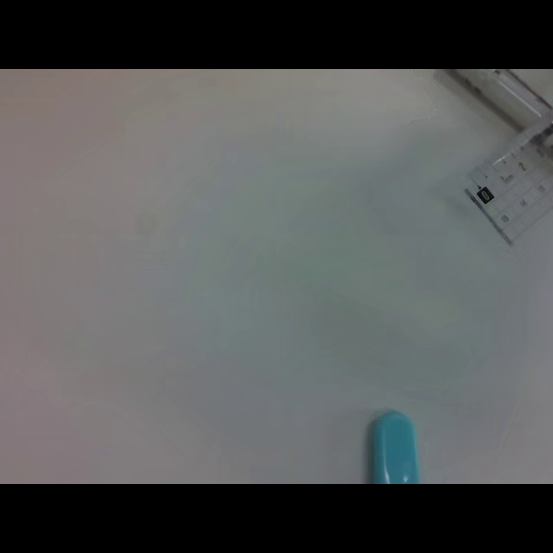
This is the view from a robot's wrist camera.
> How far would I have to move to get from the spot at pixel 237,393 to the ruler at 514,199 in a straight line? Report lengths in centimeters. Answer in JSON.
{"value_cm": 12.1}
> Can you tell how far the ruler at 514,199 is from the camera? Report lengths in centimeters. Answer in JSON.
{"value_cm": 19.1}
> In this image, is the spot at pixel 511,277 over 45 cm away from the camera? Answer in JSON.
{"value": false}
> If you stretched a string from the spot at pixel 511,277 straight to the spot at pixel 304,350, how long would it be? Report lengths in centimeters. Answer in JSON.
{"value_cm": 8.4}
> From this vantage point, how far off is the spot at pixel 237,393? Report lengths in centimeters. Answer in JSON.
{"value_cm": 18.7}
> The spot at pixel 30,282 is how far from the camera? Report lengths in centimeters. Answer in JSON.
{"value_cm": 18.7}
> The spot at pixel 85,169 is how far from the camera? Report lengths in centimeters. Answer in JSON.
{"value_cm": 19.5}
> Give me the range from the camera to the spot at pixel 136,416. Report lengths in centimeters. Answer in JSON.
{"value_cm": 18.3}
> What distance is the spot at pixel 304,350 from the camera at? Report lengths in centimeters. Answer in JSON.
{"value_cm": 19.1}
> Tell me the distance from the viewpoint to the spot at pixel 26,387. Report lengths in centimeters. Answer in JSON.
{"value_cm": 18.1}
